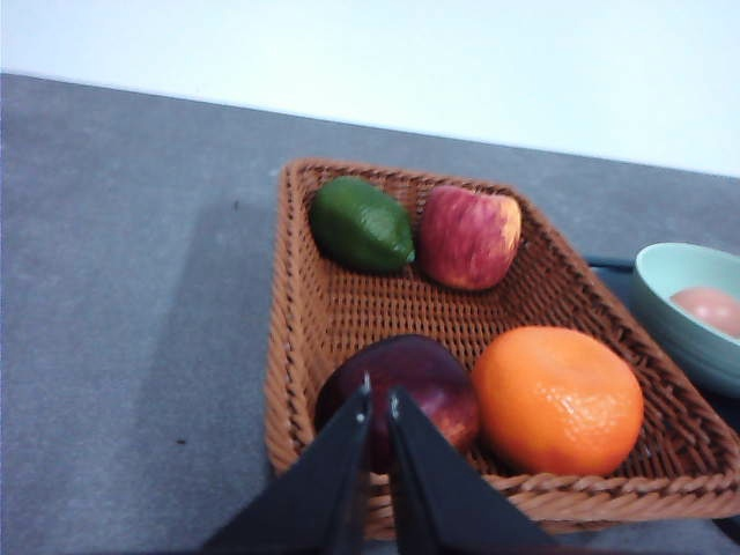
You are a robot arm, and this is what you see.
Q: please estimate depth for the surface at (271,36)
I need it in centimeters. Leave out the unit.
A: 64.6
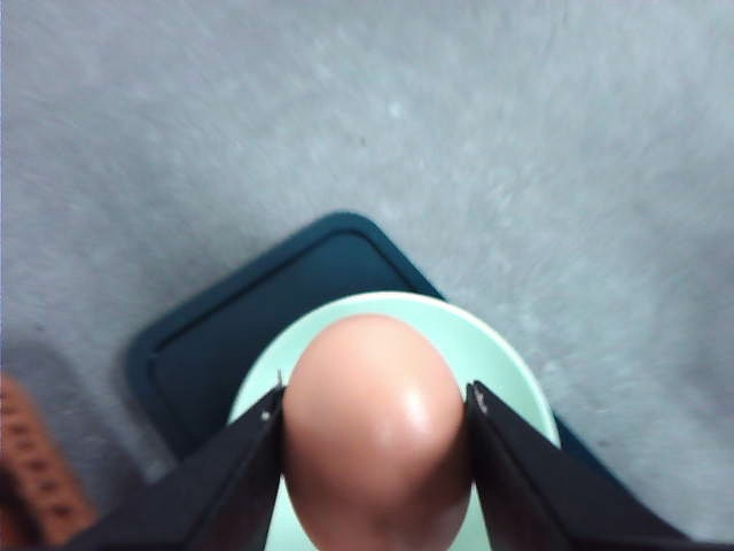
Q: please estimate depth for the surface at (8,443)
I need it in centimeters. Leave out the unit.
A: 20.0
